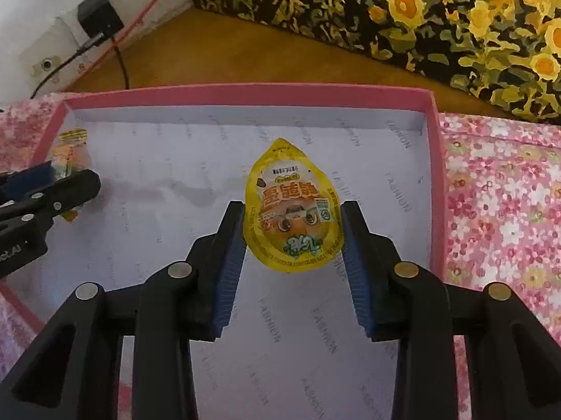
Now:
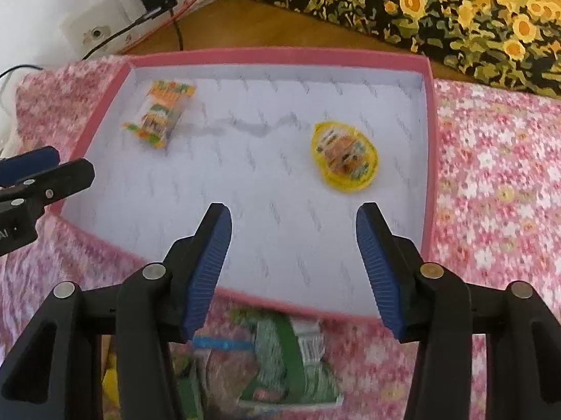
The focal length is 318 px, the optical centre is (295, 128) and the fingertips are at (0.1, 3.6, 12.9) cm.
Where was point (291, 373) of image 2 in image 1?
out of view
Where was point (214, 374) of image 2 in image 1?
out of view
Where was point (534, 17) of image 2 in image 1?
out of view
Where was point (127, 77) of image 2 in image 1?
[64, 121]
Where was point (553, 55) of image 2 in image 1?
out of view
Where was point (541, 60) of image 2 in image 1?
out of view
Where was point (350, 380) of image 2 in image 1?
out of view
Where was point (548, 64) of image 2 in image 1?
out of view
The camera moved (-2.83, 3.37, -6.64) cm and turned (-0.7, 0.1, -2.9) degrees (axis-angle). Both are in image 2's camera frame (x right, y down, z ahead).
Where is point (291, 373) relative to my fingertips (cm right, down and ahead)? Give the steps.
Match in image 1: out of view, so can't triangulate
Estimated depth ≈ 11.7 cm
Right of the camera ≈ -0.2 cm
Down from the camera ≈ 11.6 cm
Offset = (right, down, depth) − fingertips = (-0.2, 11.6, 11.7) − (0.1, 3.6, 12.9) = (-0.3, 8.0, -1.2) cm
Between the fingers? no
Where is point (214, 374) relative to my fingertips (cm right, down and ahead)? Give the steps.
Match in image 1: out of view, so can't triangulate
Estimated depth ≈ 13.2 cm
Right of the camera ≈ -4.5 cm
Down from the camera ≈ 13.6 cm
Offset = (right, down, depth) − fingertips = (-4.5, 13.6, 13.2) − (0.1, 3.6, 12.9) = (-4.6, 10.0, 0.3) cm
Between the fingers? no
